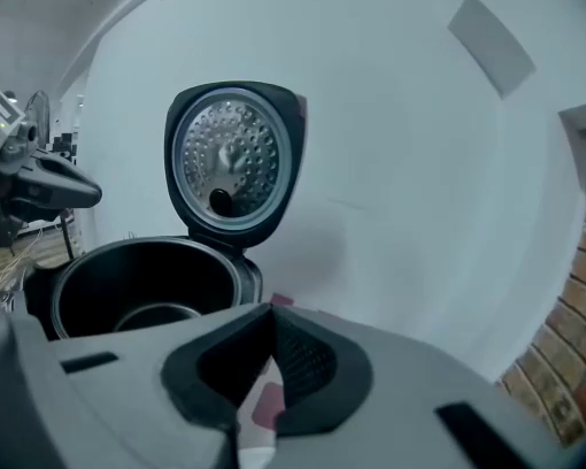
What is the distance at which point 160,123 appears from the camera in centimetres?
45.0

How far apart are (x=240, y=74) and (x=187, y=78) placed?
214 mm

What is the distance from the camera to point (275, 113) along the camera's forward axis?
0.654ft

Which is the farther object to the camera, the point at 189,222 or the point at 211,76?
the point at 211,76

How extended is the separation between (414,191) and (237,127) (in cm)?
38.2

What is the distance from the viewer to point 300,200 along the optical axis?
0.414m

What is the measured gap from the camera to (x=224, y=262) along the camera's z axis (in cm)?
25.7

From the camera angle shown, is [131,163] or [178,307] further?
[131,163]

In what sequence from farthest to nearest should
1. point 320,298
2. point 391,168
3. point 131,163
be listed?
point 131,163
point 320,298
point 391,168

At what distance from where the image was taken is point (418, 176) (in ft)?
1.098

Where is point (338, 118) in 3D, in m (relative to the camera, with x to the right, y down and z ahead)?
(0.107, -0.259, 0.343)

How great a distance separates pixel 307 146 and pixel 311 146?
1.1 cm

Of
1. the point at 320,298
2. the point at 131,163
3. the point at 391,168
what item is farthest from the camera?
the point at 131,163

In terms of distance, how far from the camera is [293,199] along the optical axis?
0.417 m

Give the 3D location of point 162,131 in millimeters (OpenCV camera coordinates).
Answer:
(-459, -362, 457)

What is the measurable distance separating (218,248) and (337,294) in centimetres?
32.7

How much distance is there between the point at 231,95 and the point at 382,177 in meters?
0.337

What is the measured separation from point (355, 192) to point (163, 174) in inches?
24.61

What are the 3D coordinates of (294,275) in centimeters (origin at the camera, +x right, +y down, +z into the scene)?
(0.5, 11.1, 47.0)

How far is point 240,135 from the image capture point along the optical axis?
230 millimetres

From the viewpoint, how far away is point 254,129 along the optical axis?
222mm

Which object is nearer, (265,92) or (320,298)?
(265,92)

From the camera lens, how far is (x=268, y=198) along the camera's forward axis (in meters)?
0.254
